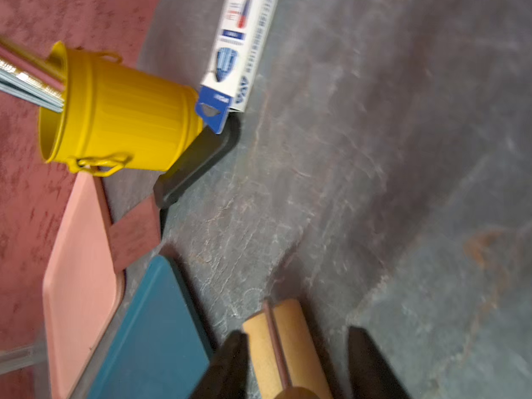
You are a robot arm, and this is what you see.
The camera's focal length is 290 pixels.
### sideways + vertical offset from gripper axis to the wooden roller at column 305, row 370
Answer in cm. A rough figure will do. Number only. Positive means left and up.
-1, -7

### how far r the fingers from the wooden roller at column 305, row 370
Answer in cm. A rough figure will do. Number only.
8

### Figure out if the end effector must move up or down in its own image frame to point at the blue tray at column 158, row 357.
down

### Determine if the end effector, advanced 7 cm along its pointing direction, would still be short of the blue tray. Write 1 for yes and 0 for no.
1

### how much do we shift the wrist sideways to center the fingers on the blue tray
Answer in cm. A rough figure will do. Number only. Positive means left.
+15

